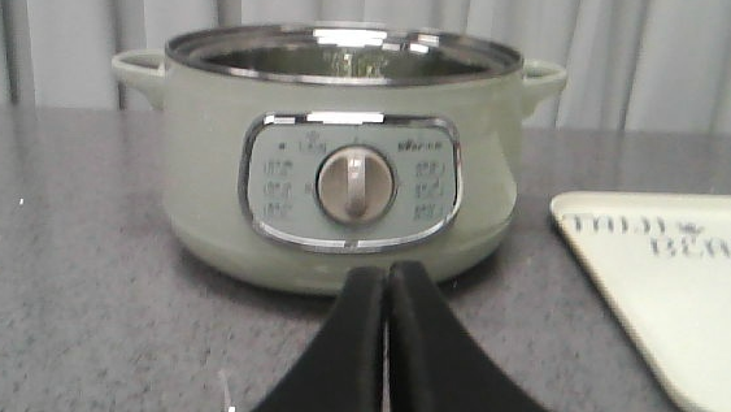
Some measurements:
What depth would a depth sensor at the camera report for the cream-white tray located at 704,277? A rough figure will do. Reply in plain English.
The depth at the cream-white tray located at 704,277 is 0.42 metres.

How big is the sideways gap from the hand to the cream-white tray located at 704,277, and which way? A rough figure will do. Reply in plain English.
For the fingers to line up with the cream-white tray located at 704,277, the hand should shift 0.21 metres to the right.

